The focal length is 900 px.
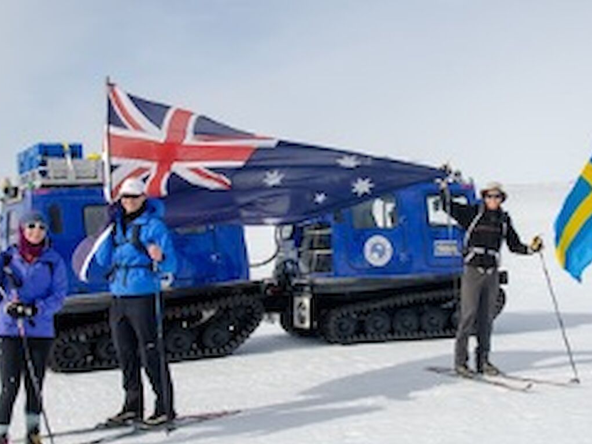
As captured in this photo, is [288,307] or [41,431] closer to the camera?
[41,431]

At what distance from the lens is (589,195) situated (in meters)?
9.59

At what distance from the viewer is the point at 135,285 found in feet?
24.7

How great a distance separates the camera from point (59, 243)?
38.4ft

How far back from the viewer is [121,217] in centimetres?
770

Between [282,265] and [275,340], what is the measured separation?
1286 millimetres

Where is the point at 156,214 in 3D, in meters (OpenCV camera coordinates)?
(-1.16, -0.06, 7.67)

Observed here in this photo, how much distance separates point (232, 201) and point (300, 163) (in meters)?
0.88

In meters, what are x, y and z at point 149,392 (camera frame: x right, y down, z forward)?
(-1.60, 1.86, 9.99)

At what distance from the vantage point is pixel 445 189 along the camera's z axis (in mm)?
9204

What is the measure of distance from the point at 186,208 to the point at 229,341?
3977mm

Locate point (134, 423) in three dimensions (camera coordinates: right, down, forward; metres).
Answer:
(-1.36, 1.70, 7.72)

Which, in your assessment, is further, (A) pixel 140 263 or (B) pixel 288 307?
(B) pixel 288 307

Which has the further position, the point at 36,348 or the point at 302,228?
the point at 302,228

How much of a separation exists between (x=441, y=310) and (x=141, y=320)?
6.63 metres

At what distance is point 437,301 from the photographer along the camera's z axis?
13.2 metres

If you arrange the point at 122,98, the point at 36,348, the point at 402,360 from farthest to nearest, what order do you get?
the point at 402,360, the point at 122,98, the point at 36,348

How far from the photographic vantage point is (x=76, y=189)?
11903mm

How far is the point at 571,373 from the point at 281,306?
5.13 metres

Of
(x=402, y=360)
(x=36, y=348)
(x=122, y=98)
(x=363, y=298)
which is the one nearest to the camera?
(x=36, y=348)

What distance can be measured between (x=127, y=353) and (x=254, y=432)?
1.27 metres

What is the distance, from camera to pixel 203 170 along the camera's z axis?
9146 millimetres

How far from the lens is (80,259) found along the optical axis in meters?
8.67
